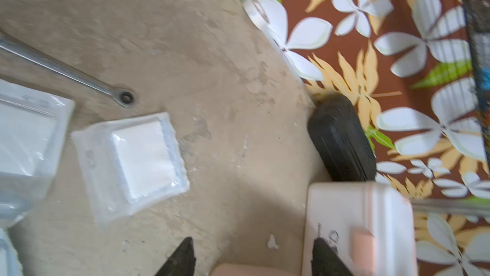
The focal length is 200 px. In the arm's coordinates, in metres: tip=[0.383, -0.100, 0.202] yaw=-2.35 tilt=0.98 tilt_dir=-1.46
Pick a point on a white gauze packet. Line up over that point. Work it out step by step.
White gauze packet: at (130, 160)
Where the gripper would land: (144, 214)
Error right in the image ≈ -0.022 m
Error up in the image ≈ 0.056 m
Image right, in the arm's axes = (cos(yaw), sin(yaw)) = (cos(-2.35), sin(-2.35)) = (-0.703, -0.711)
Image up, in the arm's axes = (-sin(yaw), cos(yaw)) = (0.711, -0.703)
Move = error right * image right + error up * image up = -0.022 * (-0.703, -0.711) + 0.056 * (0.711, -0.703) = (0.055, -0.024) m
Target = tip + move = (0.383, -0.100) + (0.055, -0.024) = (0.438, -0.124) m
Distance to move = sqrt(0.055^2 + (-0.024)^2) = 0.060 m
Lined up before the move (within 0.02 m)? 0.060 >= 0.02, so no
